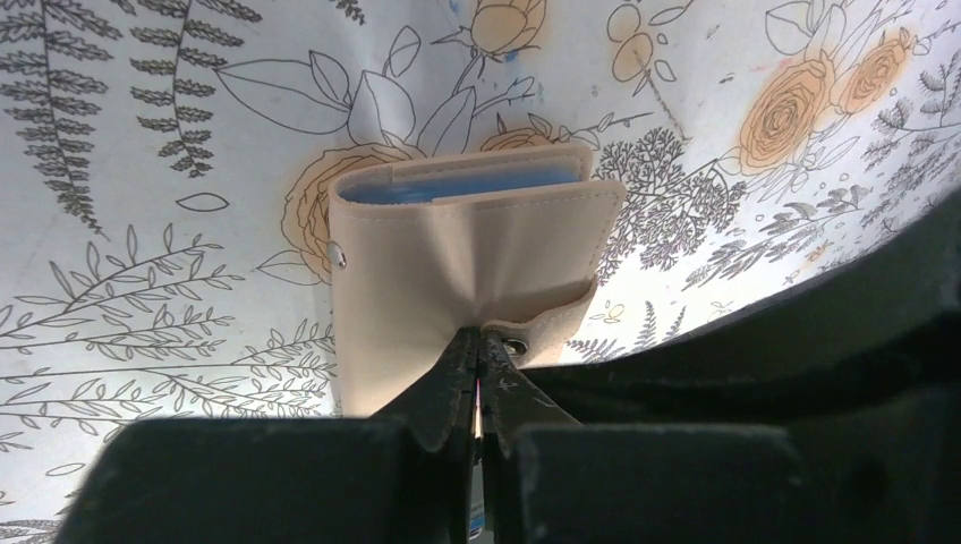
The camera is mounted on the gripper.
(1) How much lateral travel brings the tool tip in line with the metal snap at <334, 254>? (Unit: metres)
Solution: About 0.034 metres to the left, I think.
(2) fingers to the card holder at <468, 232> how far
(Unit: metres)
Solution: 0.042 metres, roughly.
